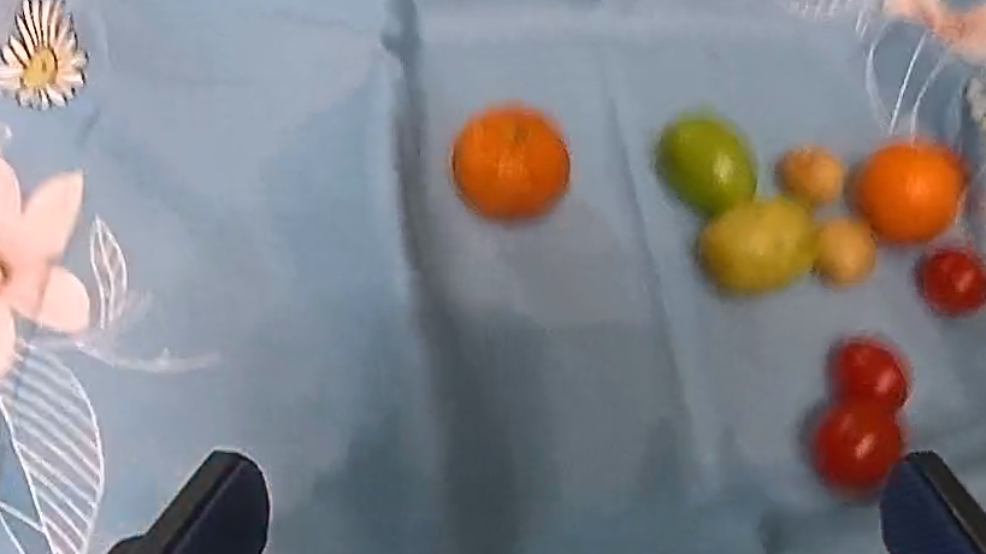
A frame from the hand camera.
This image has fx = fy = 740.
If a divider is placed between the orange at column 511, row 154 and the tomato at column 866, row 372, on which side of it in the image does the tomato at column 866, row 372 end up, right or left?
right
Suppose a detector swapped the horizontal pixel positions of the orange at column 511, row 154 and the tomato at column 866, row 372, with x growing rightward. Would the x-value it gives the orange at column 511, row 154 be too large or too small?
too large
